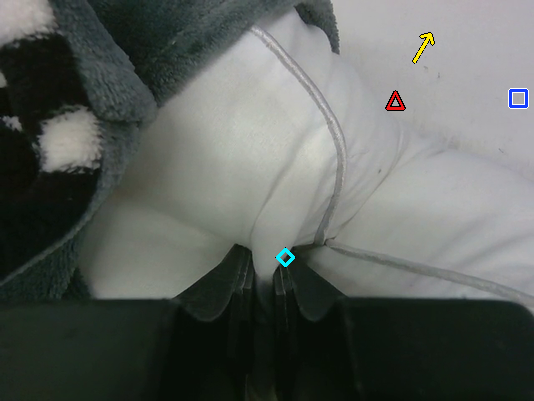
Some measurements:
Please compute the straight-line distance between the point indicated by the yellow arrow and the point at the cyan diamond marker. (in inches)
14.1 in

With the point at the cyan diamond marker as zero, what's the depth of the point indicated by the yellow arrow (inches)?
9.6 in

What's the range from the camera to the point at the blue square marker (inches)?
13.7 in

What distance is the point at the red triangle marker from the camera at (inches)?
13.8 in

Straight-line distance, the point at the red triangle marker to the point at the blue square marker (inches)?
5.2 in

